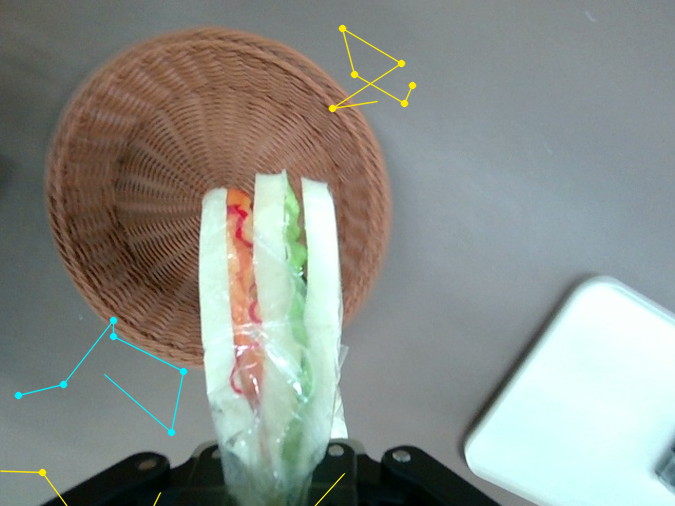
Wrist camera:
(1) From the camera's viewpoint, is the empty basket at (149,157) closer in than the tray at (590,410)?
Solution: Yes.
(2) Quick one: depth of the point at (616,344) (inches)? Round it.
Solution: 18
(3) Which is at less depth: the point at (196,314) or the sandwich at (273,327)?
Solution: sandwich at (273,327)
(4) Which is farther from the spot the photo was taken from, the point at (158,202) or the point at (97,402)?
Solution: point at (97,402)
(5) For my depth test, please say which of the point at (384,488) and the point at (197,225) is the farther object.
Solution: point at (197,225)
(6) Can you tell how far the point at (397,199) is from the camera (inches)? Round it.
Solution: 16
